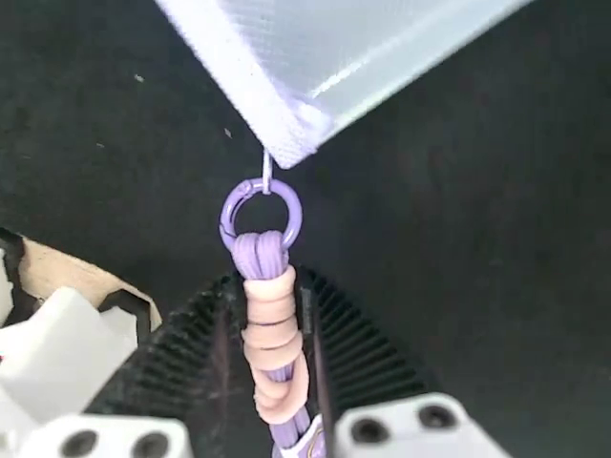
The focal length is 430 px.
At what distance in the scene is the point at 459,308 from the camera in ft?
0.588

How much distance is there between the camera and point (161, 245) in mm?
166

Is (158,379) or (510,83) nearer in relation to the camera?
(158,379)

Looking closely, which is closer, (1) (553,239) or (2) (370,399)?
(2) (370,399)

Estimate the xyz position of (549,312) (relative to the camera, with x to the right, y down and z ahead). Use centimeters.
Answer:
(9.9, 3.5, 18.1)

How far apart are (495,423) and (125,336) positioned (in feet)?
0.566

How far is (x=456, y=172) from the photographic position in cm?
15.6

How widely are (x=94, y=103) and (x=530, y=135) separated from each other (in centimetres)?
14.9

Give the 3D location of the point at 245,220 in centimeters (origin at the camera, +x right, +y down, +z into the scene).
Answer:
(-2.5, -0.3, 16.3)

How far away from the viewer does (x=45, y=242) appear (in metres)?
0.165

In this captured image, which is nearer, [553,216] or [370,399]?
[370,399]

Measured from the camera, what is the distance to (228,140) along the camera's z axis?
150 mm

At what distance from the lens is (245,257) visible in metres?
0.122

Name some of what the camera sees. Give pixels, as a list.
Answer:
- purple pull cord (262, 254)

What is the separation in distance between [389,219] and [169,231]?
0.083 m

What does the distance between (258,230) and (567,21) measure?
4.90 inches

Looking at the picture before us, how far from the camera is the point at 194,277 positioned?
0.172 metres

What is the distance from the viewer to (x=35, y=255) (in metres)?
0.167
